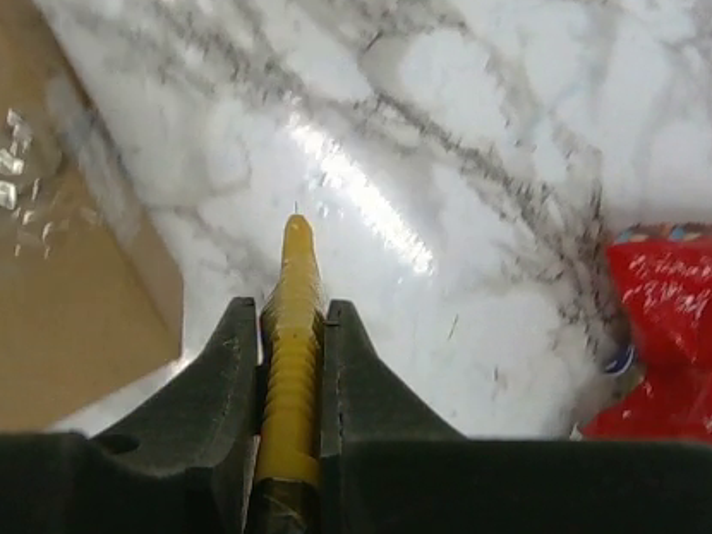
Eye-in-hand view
<question>Estimate how far from the lens the point at (x=301, y=412) is. Report lengths in inches.</question>
<answer>4.0 inches</answer>
<question>hey which is further back, the point at (x=194, y=12) or the point at (x=223, y=503)</question>
<answer>the point at (x=194, y=12)</answer>
<question>Give the depth of the point at (x=621, y=47) relative to the camera. Report lengths in inches.</question>
<answer>13.4 inches</answer>
<question>Depth-wise, which is further back, the point at (x=153, y=452) or the point at (x=524, y=179)?</question>
<answer>the point at (x=524, y=179)</answer>
<question>What's the range from the camera to the point at (x=182, y=242) in inches?</question>
<answer>12.3 inches</answer>
